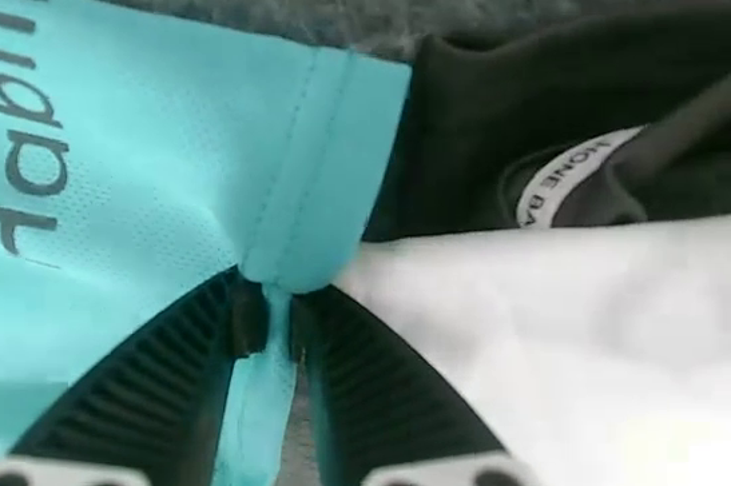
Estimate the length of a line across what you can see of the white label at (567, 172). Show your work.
Real size: about 2.3 cm
Edge pixels: (519, 225), (603, 135)
Size in the image = sqrt((603 - 519)^2 + (225 - 135)^2) = 123 px
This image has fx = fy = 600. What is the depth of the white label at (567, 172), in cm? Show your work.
Distance from the camera = focal length * real size / size in the image = 600 * 2.3 / 123 = 11.2 cm
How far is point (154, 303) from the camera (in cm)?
13.7
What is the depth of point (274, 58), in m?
0.11
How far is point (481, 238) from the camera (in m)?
0.11
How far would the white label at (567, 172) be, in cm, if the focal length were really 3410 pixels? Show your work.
Distance from the camera = focal length * real size / size in the image = 3410 * 2.3 / 123 = 63.8 cm
